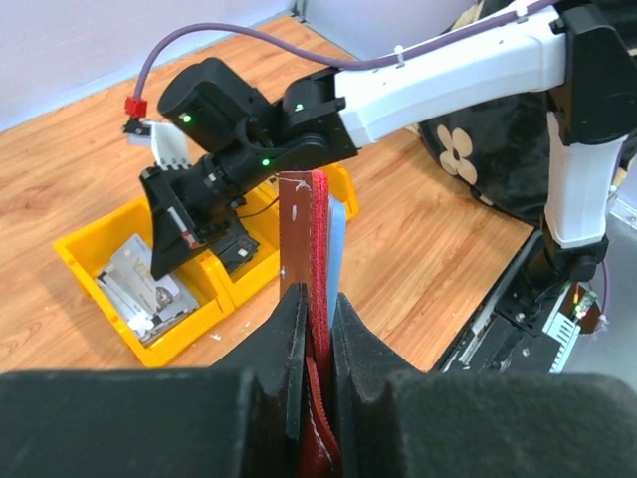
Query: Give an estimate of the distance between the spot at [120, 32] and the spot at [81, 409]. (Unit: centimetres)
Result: 85.1 centimetres.
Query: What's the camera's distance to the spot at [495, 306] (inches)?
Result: 24.7 inches.
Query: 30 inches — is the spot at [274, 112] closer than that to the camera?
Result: Yes.
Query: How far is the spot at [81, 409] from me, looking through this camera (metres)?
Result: 0.032 metres.
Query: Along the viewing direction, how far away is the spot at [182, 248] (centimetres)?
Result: 46.8 centimetres.
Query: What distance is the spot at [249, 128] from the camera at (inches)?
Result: 15.1 inches.
